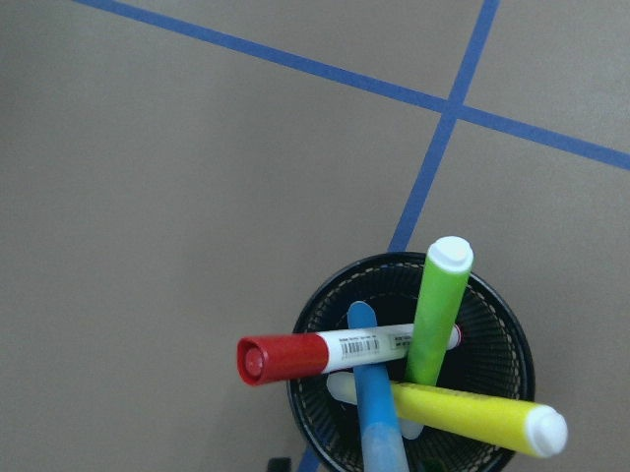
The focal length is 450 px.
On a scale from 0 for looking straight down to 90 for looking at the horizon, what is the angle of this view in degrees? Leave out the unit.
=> 15
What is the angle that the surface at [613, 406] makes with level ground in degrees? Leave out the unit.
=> 0
